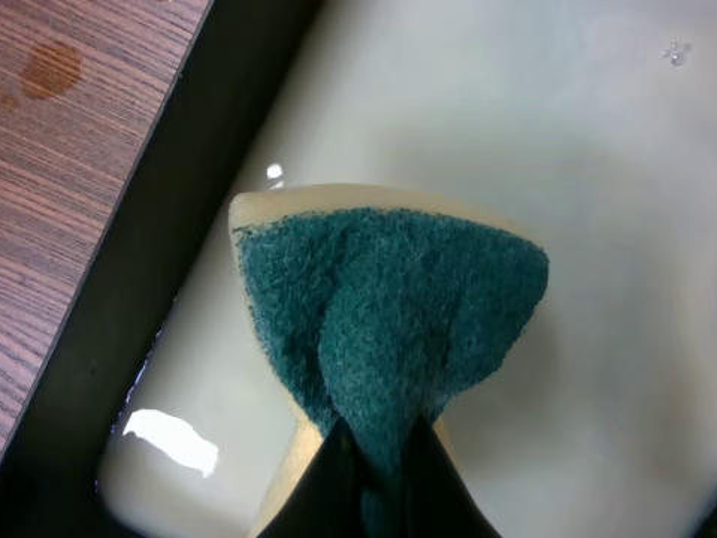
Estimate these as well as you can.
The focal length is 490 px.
From the camera's viewpoint, the farther of the sponge at [395, 286] and the small stain at [53, 67] is the small stain.
The physical width of the small stain at [53, 67] comes out to 0.018 m.
